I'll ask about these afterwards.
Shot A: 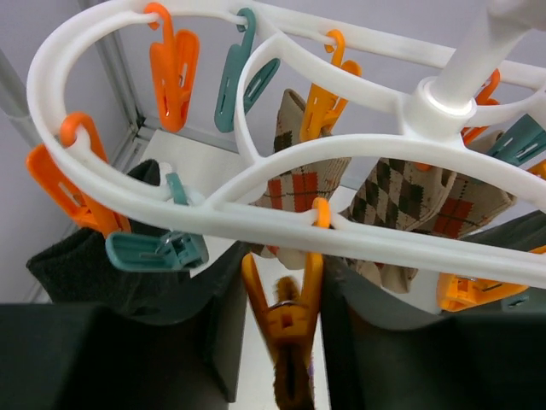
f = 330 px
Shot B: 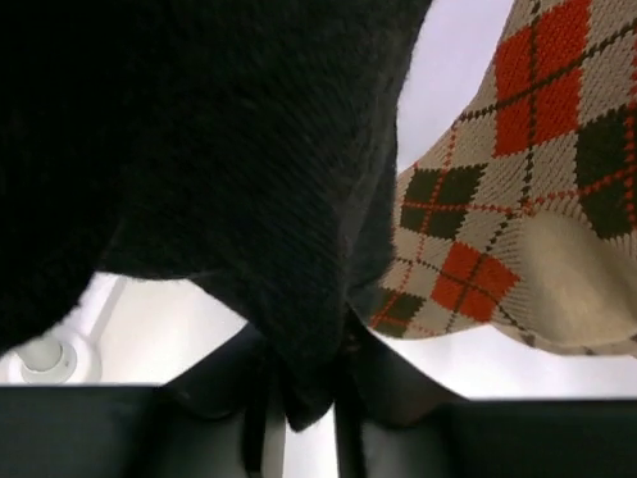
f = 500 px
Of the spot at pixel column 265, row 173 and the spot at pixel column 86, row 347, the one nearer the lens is the spot at pixel column 265, row 173.
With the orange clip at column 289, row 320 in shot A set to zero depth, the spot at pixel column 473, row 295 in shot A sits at 46 mm.
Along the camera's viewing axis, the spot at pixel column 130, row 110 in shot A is 686 mm out.
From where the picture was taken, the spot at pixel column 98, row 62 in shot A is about 559 mm away.
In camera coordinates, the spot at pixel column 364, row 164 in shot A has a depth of 671 mm.
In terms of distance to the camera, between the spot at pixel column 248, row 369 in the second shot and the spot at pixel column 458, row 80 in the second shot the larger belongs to the spot at pixel column 458, row 80 in the second shot.
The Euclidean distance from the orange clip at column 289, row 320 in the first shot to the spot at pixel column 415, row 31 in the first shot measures 443 mm.
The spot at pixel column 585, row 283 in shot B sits 157 mm from the camera.
